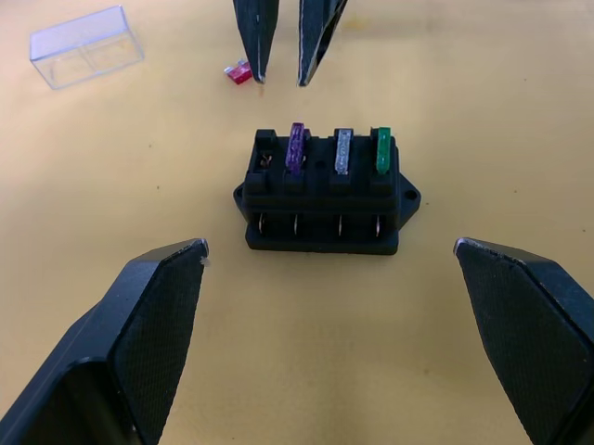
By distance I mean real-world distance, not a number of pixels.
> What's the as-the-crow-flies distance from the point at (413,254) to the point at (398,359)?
4.3 centimetres
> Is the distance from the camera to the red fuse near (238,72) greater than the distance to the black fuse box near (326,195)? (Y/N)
Y
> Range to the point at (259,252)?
16.0 centimetres
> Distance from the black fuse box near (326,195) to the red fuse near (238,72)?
11.7 centimetres
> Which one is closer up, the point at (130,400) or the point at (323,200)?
The point at (130,400)
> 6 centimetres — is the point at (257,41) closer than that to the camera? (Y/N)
N
